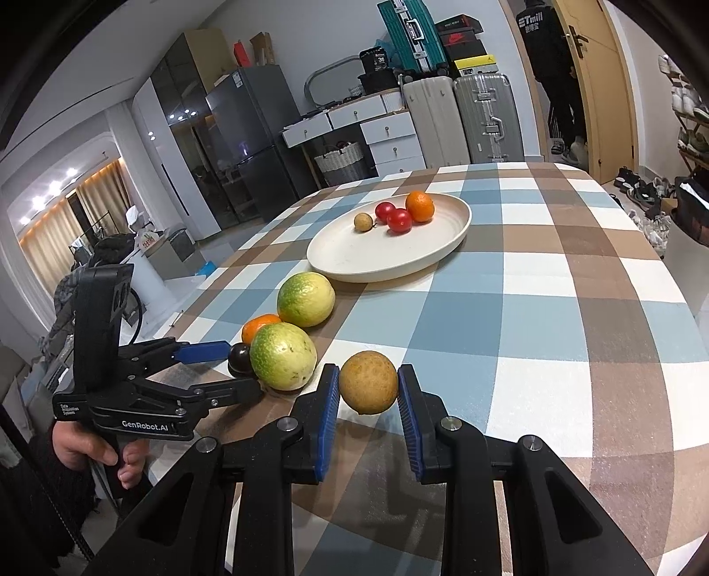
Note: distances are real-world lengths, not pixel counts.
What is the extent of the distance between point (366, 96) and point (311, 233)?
5.318 feet

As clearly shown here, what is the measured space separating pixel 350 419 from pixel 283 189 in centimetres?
241.4

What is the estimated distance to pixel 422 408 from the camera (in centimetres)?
8.3

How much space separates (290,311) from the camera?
9.26 inches

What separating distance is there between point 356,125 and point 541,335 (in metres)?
2.160

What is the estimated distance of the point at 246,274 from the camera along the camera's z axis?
17.83 inches

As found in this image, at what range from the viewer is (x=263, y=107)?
66.54 inches

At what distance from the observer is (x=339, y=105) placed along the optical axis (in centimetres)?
157.2

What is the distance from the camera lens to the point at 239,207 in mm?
2731

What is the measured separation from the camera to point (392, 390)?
0.364 feet

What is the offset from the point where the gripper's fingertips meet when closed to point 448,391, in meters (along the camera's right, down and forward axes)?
(0.052, 0.019, 0.036)

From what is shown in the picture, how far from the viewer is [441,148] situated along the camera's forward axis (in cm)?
155.1

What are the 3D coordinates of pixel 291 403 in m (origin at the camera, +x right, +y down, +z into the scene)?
(-0.059, 0.076, 0.198)

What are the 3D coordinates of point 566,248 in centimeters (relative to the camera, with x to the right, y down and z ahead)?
(21.2, -6.1, 22.6)

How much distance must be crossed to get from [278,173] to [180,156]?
1702mm

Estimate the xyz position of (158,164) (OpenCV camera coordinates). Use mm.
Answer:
(-2798, -1909, 2467)

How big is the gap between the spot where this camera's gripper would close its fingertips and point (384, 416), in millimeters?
52

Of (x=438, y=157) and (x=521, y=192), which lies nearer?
(x=521, y=192)

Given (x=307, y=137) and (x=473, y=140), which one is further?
(x=307, y=137)

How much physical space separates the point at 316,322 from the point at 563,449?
22.0 cm

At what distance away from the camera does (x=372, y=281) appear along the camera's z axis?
0.265 m

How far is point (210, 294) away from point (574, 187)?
0.672 meters

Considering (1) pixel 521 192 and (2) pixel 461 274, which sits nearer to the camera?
(2) pixel 461 274

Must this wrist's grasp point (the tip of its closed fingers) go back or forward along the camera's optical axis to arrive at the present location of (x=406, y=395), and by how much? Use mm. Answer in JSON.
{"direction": "back", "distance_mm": 35}

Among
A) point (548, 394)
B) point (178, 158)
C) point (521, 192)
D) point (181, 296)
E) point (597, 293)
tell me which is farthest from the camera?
point (178, 158)

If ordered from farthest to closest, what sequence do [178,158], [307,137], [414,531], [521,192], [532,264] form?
[178,158], [307,137], [521,192], [532,264], [414,531]

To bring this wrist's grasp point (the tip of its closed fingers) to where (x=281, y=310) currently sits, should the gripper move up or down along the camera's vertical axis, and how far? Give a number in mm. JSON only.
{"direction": "up", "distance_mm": 33}
